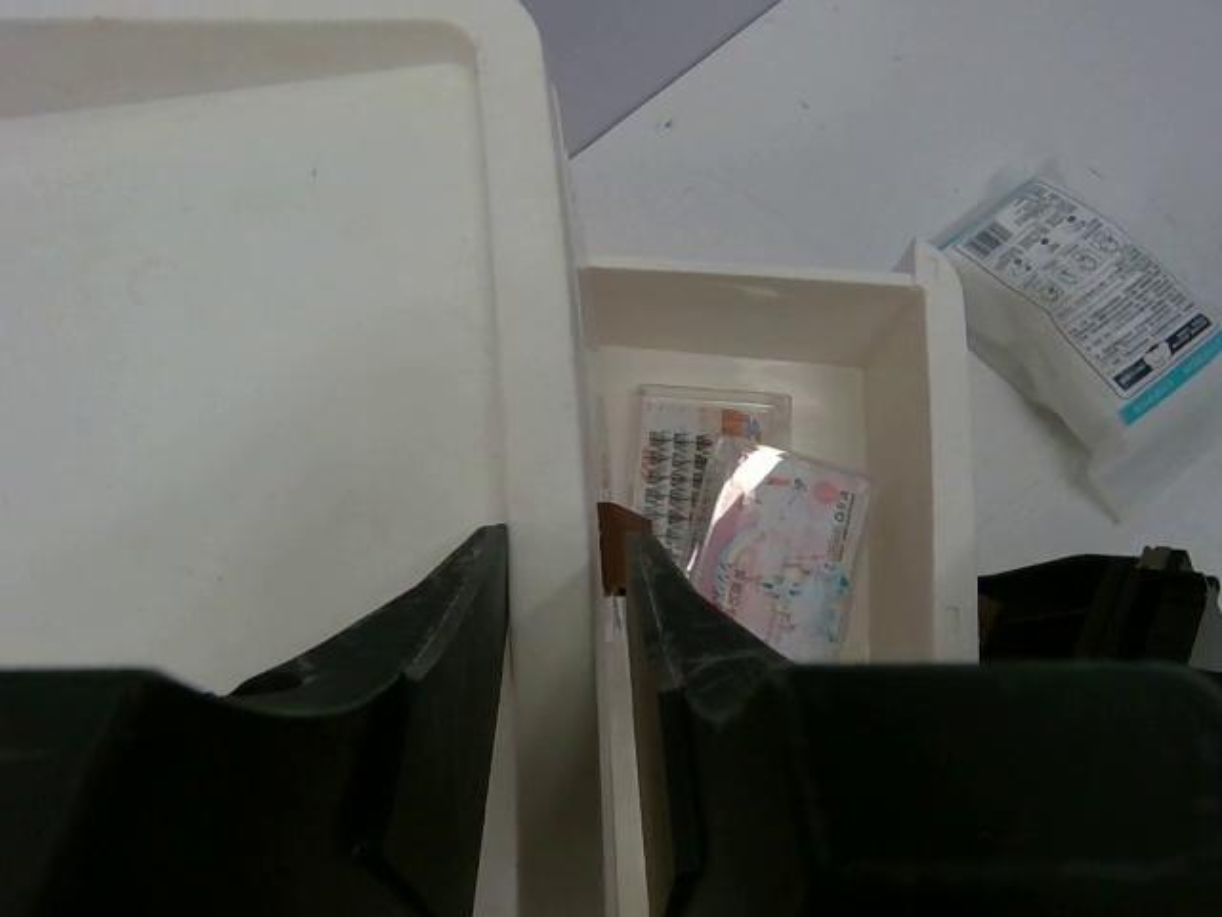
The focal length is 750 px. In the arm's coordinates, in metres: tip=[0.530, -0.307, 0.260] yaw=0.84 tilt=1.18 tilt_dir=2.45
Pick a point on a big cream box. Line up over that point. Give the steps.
Big cream box: pixel (249, 344)
Going straight down, the gripper lands at: (570, 550)
Offset right in the image ≈ -0.075 m
Offset up in the image ≈ 0.049 m
Image right, in the arm's axes = (cos(yaw), sin(yaw)) = (cos(0.84), sin(0.84)) = (0.667, 0.745)
Image up, in the arm's axes = (-sin(yaw), cos(yaw)) = (-0.745, 0.667)
Move = offset right × image right + offset up × image up = -0.075 × (0.667, 0.745) + 0.049 × (-0.745, 0.667) = (-0.087, -0.023) m
New position = tip + move = (0.530, -0.307) + (-0.087, -0.023) = (0.443, -0.330) m
Distance to move = √((-0.087)² + (-0.023)²) = 0.090 m
Lined up to begin with (within 0.02 m)? 0.090 ≥ 0.02, so no
